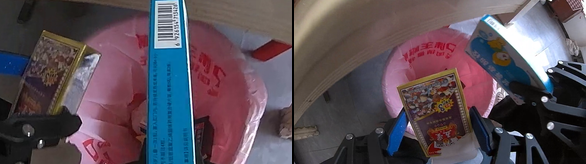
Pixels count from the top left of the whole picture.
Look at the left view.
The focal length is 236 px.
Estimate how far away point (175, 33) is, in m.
0.112
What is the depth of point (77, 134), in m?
0.310
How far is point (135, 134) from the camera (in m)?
0.502
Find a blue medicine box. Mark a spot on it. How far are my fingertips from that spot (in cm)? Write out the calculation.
Where the fingertips would meet: pixel (171, 151), depth ~ 12.9 cm
Blue medicine box: pixel (169, 104), depth ~ 9.7 cm
Ahead = object depth - fingertip depth = 9.7 - 12.9 = -3.2 cm
Right of the fingertips ~ -0.1 cm
Down from the fingertips ~ -2.9 cm
Distance = sqrt(ahead**2 + right**2 + down**2) = sqrt((-3.2)**2 + (-0.1)**2 + (-2.9)**2) = 4.3 cm
